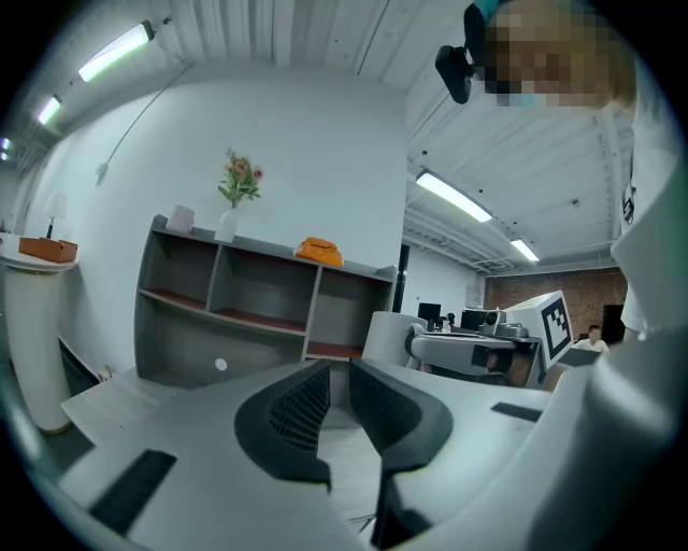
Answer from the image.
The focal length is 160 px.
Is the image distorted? Yes, a wide fisheye lens curves the scene and leaves dark corners.
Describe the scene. A gripper with dark jaws points toward a grey shelf unit against a white wall, with flowers in a vase and an orange item on top. A person with a pixelated face is close by at the upper right. Behind them is an office-like area with monitors, a brick wall and another person.
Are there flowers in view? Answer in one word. Yes
From this vantage point, how far off is the shelf at (194, 265) in centimeters? Return JSON. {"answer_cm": 48.8}
How far from the shelf at (194, 265) is the surface at (331, 349) in centimeters? Return JSON. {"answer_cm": 60.8}
Between the surface at (355, 157) and the surface at (377, 277), what's the distance in centimeters? Return JSON. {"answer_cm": 61.9}
